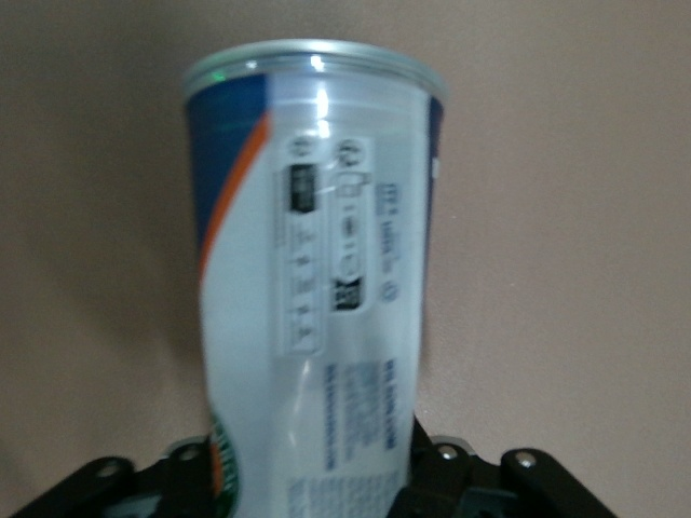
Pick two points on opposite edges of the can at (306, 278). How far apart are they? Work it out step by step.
Physical size: about 5.5 cm
Edge pixels: (200, 278), (423, 278)
Size in pixels = 423 - 200 = 223 px
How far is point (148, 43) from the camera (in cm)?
15.2
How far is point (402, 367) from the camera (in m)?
0.105
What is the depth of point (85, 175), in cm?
15.4
